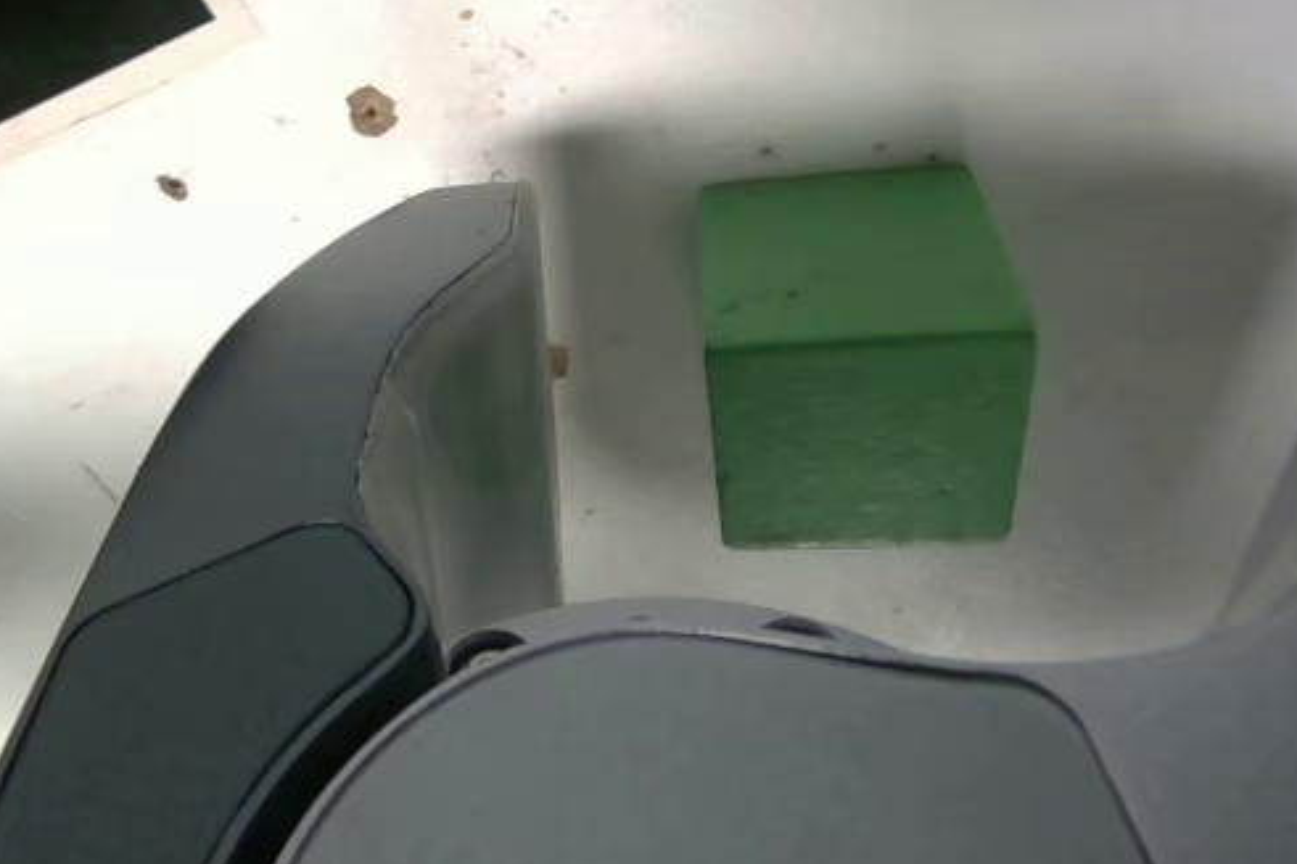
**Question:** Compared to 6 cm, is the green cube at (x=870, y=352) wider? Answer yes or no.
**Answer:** No.

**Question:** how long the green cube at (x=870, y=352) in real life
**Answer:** 5.4 cm.

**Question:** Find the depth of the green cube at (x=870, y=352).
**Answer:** 12.3 cm.

